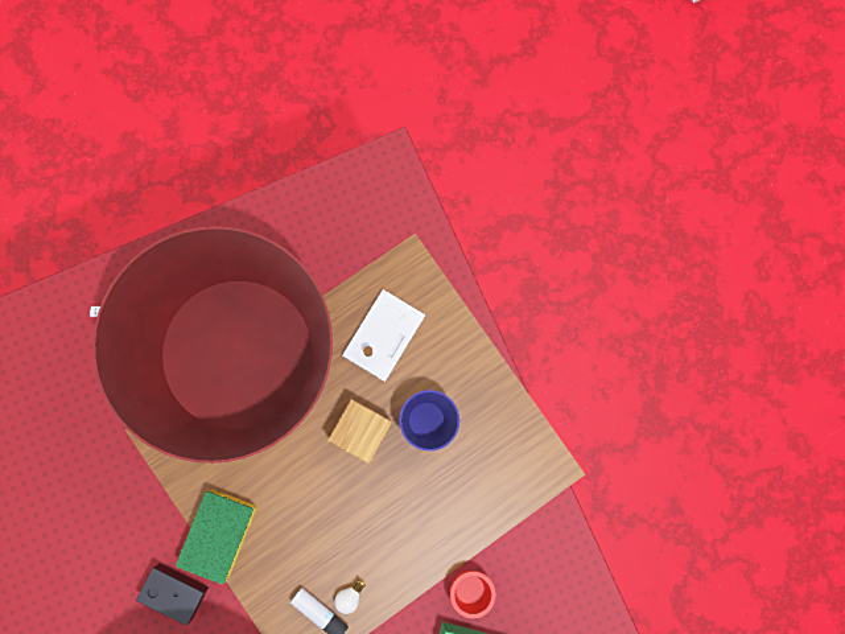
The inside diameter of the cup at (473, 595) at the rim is 42 millimeters.
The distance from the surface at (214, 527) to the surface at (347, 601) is 172 millimeters.
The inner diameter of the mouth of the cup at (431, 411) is 63 millimeters.
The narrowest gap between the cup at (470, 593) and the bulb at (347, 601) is 97 millimeters.
